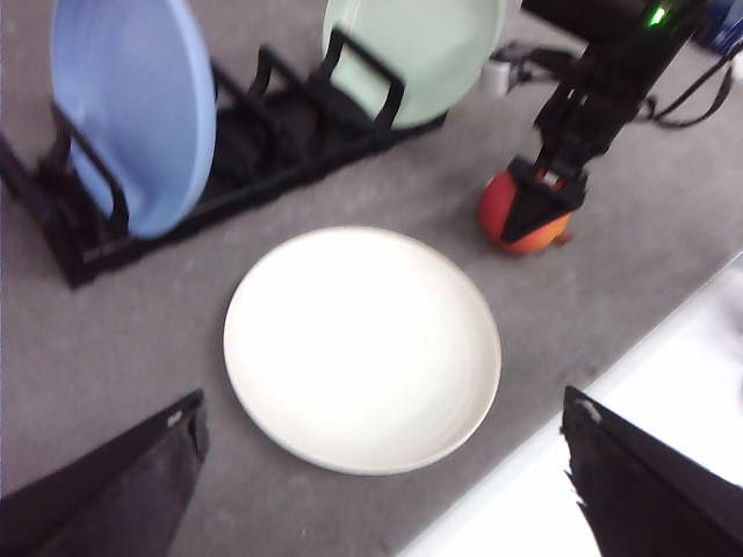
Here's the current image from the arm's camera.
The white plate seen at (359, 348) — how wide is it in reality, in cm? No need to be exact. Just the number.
21
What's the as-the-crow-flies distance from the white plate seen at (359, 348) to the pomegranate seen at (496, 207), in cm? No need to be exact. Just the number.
18
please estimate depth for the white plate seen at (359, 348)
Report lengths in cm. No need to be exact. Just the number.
41
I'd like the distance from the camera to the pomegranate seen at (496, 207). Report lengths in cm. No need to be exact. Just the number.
47
